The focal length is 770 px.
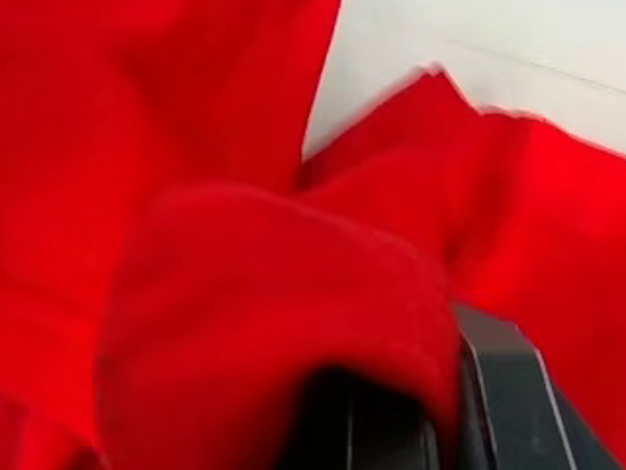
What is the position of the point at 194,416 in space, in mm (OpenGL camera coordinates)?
(-10, -15, -65)

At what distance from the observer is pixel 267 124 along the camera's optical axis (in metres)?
0.20

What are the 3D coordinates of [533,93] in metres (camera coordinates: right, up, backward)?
(0.072, 0.046, -0.252)

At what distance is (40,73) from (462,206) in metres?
0.10

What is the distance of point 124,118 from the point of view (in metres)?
0.16

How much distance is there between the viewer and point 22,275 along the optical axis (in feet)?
0.52

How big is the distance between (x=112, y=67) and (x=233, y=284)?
0.365ft

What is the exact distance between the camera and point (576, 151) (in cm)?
19.4

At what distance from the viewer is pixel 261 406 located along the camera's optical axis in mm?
64

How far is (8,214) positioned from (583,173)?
132mm

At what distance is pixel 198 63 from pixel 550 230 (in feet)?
0.30

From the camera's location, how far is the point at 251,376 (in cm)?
6.3

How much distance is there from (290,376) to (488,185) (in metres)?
0.14

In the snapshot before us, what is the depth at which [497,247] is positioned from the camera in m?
0.18

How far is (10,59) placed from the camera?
159 millimetres

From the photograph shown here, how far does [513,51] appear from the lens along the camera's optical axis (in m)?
0.27

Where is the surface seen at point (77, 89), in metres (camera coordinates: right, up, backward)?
(-0.047, 0.029, -0.162)

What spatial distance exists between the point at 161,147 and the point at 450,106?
10.0 centimetres
